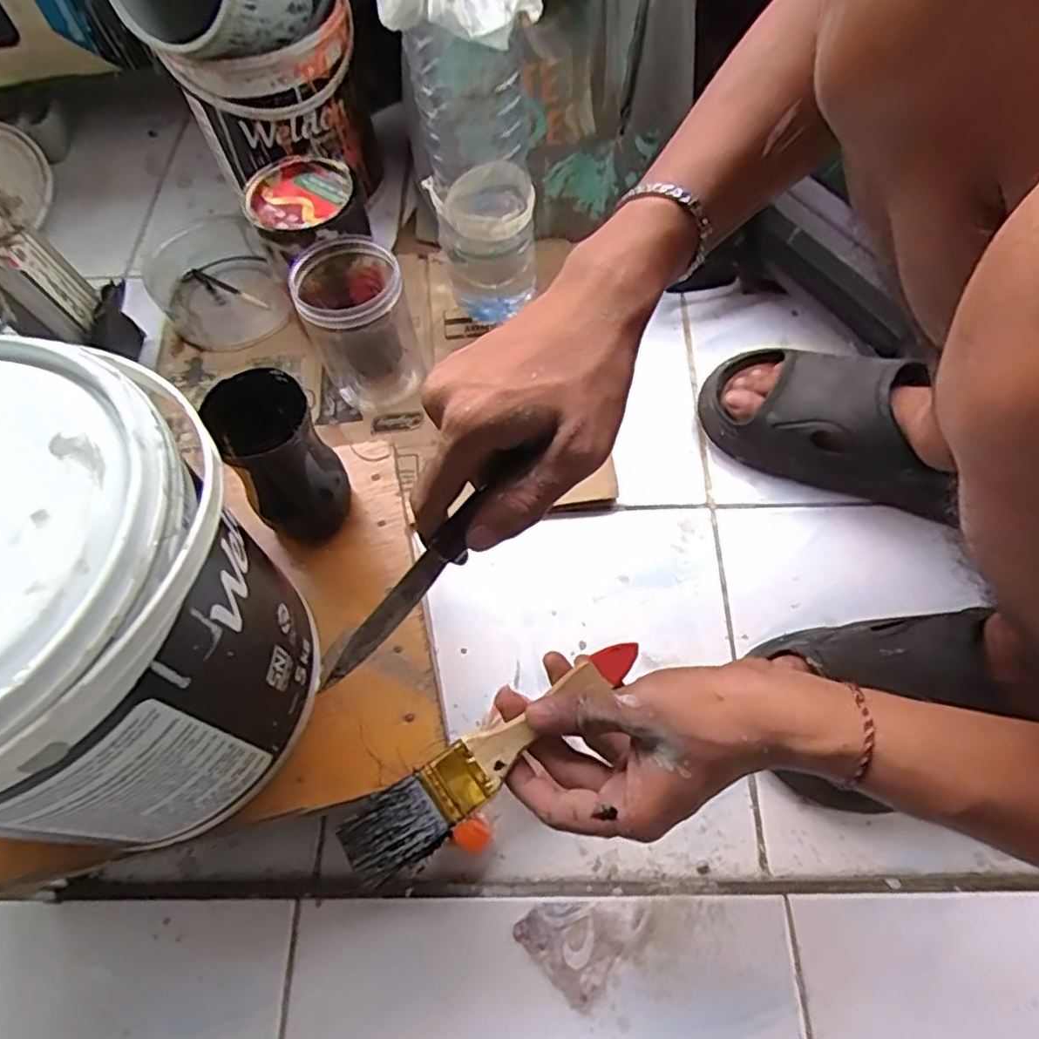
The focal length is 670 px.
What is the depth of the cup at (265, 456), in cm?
40.3
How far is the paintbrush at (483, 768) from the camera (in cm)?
32.9
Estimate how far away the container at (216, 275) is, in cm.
69.3
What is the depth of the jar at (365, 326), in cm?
60.0
